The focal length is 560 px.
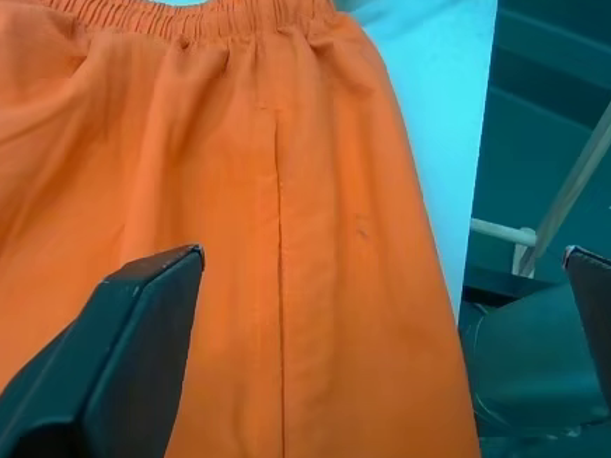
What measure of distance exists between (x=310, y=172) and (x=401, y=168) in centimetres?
3.3

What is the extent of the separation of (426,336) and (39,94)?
0.16m

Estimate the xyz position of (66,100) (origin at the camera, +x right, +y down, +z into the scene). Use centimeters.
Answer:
(-8.3, -4.5, 19.5)

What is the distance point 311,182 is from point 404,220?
0.03 meters

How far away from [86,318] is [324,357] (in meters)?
0.09

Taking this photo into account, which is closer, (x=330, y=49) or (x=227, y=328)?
(x=227, y=328)

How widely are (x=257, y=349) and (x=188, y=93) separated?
4.04 inches

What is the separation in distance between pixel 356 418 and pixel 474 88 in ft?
0.56

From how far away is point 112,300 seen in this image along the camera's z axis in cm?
7.7

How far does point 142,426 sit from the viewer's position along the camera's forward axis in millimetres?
73

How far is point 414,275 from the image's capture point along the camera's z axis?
0.556 feet

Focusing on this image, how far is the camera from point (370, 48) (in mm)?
235

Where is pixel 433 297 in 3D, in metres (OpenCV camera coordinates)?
(0.039, 0.021, 0.166)

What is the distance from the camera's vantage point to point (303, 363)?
0.15 m

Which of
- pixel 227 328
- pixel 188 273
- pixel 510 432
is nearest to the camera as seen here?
pixel 188 273

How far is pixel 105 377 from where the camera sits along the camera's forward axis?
0.07m

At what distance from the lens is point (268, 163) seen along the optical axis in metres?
0.19

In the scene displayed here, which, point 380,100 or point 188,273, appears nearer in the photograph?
point 188,273

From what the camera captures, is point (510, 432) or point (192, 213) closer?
point (192, 213)

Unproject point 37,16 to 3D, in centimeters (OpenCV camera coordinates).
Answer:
(-10.4, -8.3, 21.8)

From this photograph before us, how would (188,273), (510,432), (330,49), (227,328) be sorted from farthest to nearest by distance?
(510,432)
(330,49)
(227,328)
(188,273)

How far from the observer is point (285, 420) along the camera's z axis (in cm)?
14.3

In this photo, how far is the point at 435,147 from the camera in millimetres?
224
